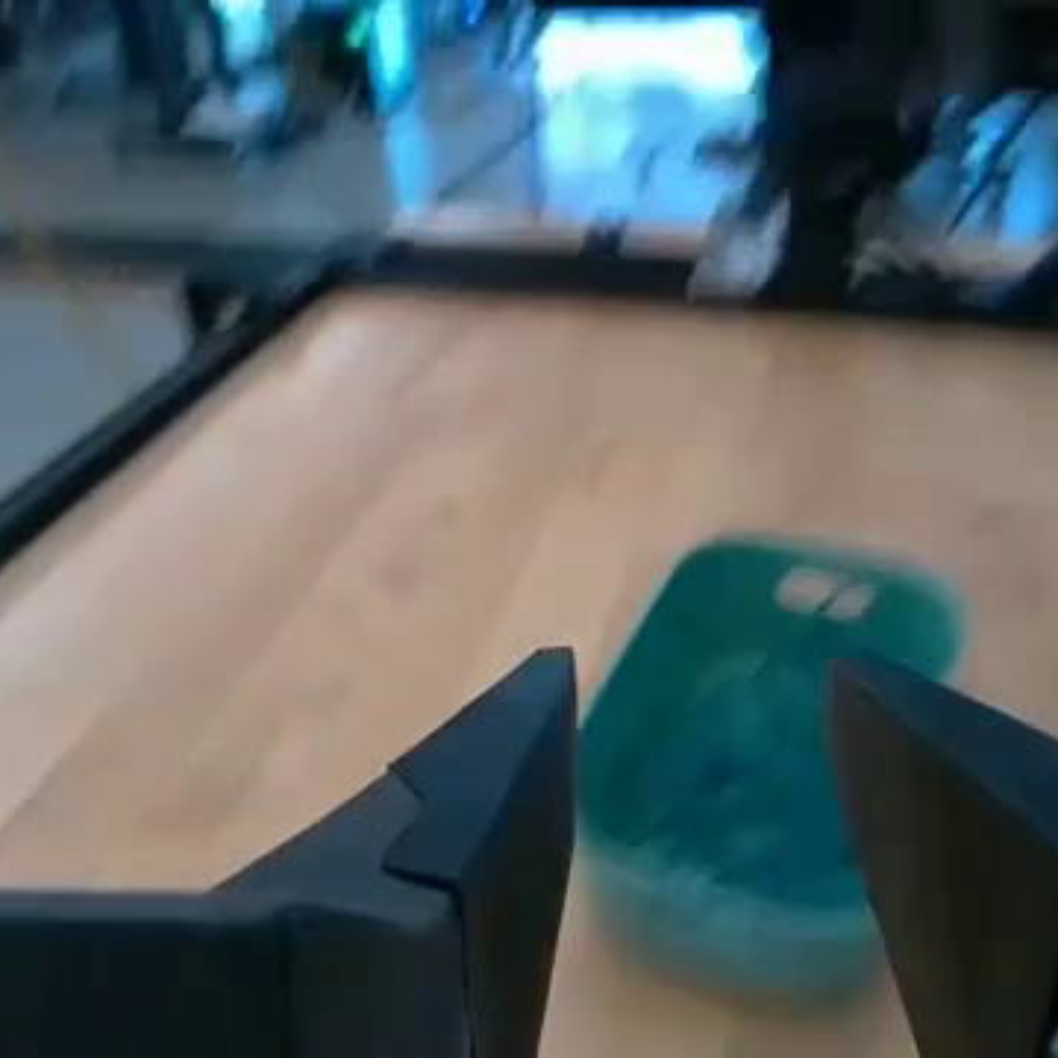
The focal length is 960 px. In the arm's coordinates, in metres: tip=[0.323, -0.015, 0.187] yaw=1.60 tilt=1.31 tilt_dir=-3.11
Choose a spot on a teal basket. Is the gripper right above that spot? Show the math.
Teal basket: at (715, 853)
Going straight down, the gripper lands: below the image
Error right in the image ~ 0.021 m
Error up in the image ~ 0.116 m
Image right, in the arm's axes = (cos(yaw), sin(yaw)) = (cos(1.60), sin(1.60)) = (-0.029, 1.000)
Image up, in the arm's axes = (-sin(yaw), cos(yaw)) = (-1.000, -0.029)
Move = error right * image right + error up * image up = 0.021 * (-0.029, 1.000) + 0.116 * (-1.000, -0.029) = (-0.117, 0.018) m
Target = tip + move = (0.323, -0.015) + (-0.117, 0.018) = (0.206, 0.003) m
Distance to move = sqrt((-0.117)**2 + 0.018**2) = 0.118 m
Lined up (within 0.02 m)? 0.118 >= 0.02, so no
